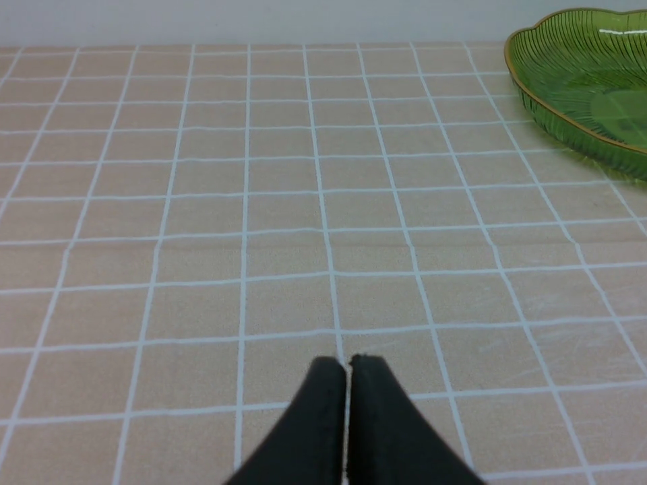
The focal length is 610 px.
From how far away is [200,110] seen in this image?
19.07 inches

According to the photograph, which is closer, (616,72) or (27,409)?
(27,409)

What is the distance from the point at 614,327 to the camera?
31.8cm

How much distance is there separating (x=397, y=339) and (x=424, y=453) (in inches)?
9.14

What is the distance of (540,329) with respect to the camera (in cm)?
31.6

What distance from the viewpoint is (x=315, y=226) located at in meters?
0.378

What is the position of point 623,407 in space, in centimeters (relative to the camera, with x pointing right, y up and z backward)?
(14.0, -7.7, -28.0)

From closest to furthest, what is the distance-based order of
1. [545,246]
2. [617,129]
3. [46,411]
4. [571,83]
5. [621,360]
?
1. [46,411]
2. [621,360]
3. [545,246]
4. [617,129]
5. [571,83]

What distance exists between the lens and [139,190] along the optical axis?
1.322ft

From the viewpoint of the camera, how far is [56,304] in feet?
1.063

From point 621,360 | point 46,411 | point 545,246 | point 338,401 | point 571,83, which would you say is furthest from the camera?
point 571,83

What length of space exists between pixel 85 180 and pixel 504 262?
10.86 inches

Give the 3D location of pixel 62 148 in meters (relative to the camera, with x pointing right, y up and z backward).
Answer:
(-0.185, 0.067, -0.439)

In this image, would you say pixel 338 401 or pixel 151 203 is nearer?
pixel 338 401

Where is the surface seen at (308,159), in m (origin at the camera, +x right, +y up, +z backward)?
(-0.011, 0.059, -0.435)

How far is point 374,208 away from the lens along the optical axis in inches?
15.50

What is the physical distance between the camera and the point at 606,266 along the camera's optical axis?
354 millimetres

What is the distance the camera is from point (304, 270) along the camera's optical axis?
1.139 feet

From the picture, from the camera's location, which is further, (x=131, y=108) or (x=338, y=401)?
(x=131, y=108)

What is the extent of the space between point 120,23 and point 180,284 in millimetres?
319

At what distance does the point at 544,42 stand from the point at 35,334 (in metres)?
0.449

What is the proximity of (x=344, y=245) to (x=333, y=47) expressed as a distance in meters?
0.280

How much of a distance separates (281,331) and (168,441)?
0.077 m
